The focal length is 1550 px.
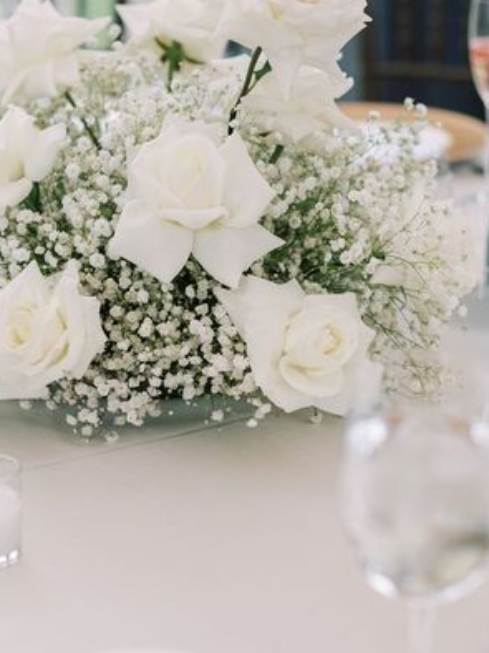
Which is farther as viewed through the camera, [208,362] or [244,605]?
[208,362]

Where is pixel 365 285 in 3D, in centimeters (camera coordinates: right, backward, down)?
(10, -131, -3)

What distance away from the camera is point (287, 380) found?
1.20m

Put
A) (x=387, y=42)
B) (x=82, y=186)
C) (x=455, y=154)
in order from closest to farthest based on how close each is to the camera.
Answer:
(x=82, y=186) < (x=455, y=154) < (x=387, y=42)

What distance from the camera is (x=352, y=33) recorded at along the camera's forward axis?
4.08 ft

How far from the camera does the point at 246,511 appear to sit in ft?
3.88

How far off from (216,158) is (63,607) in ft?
1.20

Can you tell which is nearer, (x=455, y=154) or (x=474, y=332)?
(x=474, y=332)

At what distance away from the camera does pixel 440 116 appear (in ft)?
7.64

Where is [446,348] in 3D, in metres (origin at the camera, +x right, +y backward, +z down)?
(0.19, -1.49, 0.02)

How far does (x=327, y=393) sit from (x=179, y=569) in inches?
7.6

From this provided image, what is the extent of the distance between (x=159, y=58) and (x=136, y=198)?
0.31 m

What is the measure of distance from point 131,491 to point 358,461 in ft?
1.47

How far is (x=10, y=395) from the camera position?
1239mm

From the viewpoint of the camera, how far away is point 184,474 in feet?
4.07

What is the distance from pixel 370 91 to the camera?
283 cm

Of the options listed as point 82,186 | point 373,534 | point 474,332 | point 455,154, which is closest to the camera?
point 373,534

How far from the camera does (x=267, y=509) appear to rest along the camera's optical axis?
1.18 m

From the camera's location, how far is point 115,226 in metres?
1.25

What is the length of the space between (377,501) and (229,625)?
0.88 feet

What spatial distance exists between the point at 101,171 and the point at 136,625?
0.42m

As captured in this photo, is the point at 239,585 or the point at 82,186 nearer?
the point at 239,585

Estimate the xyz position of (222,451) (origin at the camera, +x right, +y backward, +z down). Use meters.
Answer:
(-0.02, -1.28, 0.10)
